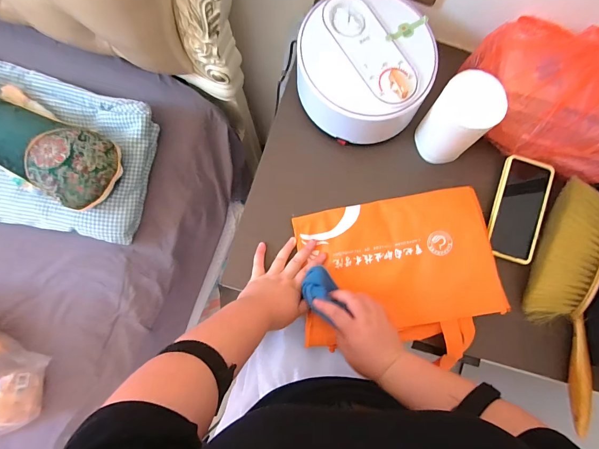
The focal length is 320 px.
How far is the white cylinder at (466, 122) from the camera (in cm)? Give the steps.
Edge pixels: (417, 151), (500, 82)
True size ≈ 16.2 cm
Size in pixels = √((500 − 417)² + (151 − 82)²) = 108 px
Distance = focal length × true size / size in pixels = 320 × 16.2 / 108 = 48.0 cm
